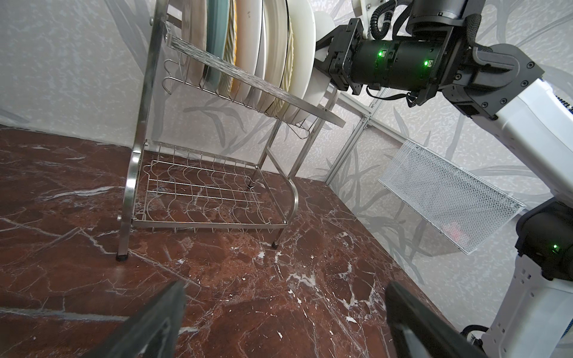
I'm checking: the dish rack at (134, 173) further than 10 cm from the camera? yes
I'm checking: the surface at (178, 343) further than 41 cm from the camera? no
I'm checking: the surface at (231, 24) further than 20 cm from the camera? yes
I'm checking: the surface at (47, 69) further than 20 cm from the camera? yes
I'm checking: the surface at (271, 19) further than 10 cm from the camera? yes
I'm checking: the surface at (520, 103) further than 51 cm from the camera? no
